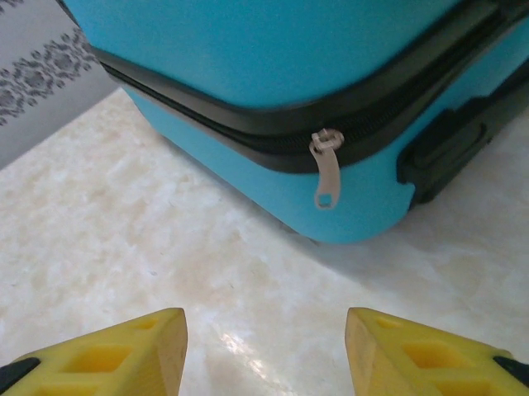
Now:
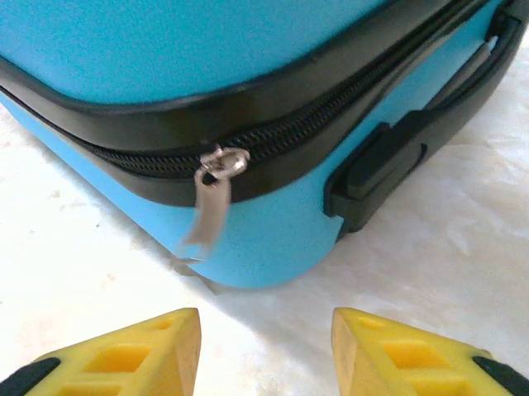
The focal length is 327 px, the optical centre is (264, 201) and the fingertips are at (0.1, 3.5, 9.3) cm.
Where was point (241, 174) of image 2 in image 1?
[340, 148]
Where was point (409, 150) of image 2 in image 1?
[469, 129]
